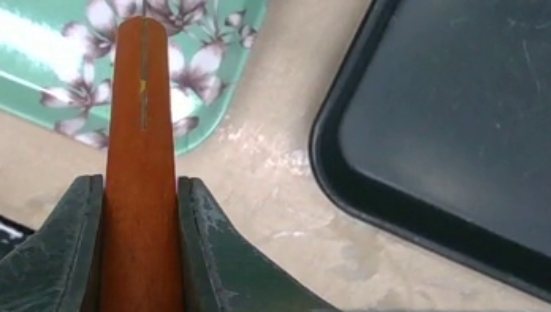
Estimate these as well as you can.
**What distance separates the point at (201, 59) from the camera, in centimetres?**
approx. 34.6 cm

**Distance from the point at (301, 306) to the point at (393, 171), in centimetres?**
approx. 28.7 cm

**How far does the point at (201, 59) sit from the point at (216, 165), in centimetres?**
approx. 5.9 cm

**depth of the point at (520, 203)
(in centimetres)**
approx. 37.2 cm

